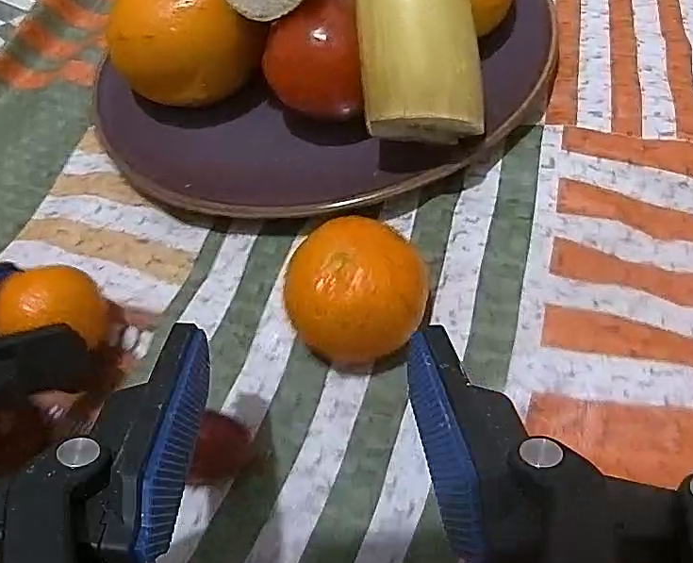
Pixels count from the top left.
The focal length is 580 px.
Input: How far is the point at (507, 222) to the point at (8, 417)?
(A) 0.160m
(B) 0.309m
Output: A
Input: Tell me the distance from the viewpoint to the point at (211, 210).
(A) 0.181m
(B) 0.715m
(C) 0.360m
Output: A
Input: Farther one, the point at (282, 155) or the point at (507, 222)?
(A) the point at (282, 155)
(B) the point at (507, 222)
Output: A
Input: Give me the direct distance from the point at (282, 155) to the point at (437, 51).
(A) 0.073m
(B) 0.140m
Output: A
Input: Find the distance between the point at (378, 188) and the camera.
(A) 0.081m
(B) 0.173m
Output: B
